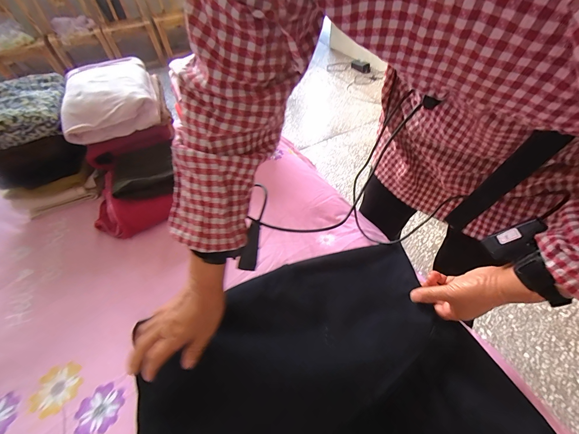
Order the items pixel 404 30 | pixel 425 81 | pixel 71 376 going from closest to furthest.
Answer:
pixel 404 30
pixel 425 81
pixel 71 376

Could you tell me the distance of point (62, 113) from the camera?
524 millimetres

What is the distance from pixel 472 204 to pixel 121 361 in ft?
1.94

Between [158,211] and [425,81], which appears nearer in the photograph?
[425,81]

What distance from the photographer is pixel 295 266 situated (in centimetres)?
47.5

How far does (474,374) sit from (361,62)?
224.1 centimetres

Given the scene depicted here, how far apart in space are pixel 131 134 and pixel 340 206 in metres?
0.51

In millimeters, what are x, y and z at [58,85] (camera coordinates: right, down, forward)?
(-521, -298, 584)

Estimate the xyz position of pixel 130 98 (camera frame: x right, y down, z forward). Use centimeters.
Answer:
(-34.0, -25.4, 55.1)

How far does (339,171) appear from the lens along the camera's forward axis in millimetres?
1456

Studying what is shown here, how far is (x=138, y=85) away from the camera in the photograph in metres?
0.57

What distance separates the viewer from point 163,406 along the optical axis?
13.86 inches

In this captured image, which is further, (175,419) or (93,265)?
(93,265)

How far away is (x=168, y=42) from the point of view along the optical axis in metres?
2.25

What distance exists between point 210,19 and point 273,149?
0.15 metres

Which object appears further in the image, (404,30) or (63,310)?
(63,310)

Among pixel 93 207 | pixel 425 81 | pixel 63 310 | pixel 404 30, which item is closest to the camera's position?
pixel 404 30

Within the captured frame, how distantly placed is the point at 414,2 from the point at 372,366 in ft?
1.36

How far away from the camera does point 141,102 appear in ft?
1.84

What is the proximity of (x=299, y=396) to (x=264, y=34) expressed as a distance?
431 millimetres

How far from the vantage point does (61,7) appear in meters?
1.73

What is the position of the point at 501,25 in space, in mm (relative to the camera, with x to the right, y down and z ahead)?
(146, -132, 178)

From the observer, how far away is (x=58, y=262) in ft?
1.69
